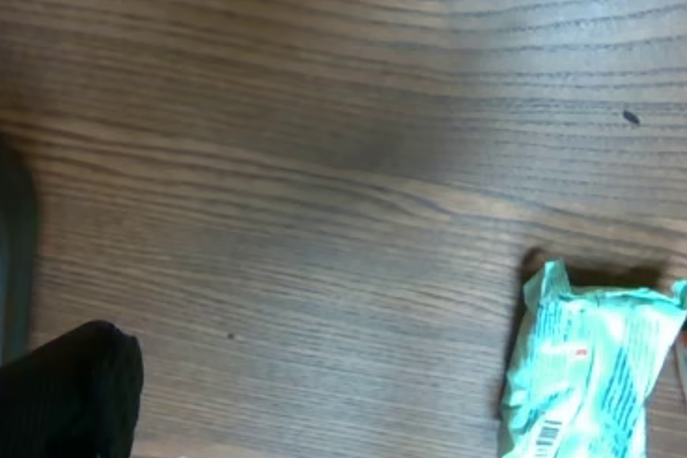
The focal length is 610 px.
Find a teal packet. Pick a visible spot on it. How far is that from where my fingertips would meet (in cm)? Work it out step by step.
Where the fingertips would meet: at (416, 361), depth ~ 9.5 cm
Teal packet: at (596, 329), depth ~ 26.8 cm
Ahead = object depth - fingertip depth = 26.8 - 9.5 = 17.3 cm
Right of the fingertips ~ 7.8 cm
Down from the fingertips ~ 4.7 cm
Straight-line distance = sqrt(ahead**2 + right**2 + down**2) = sqrt(17.3**2 + 7.8**2 + 4.7**2) = 19.6 cm
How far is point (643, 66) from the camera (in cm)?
26.7
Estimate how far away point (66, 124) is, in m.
0.276
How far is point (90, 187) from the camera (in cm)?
28.4
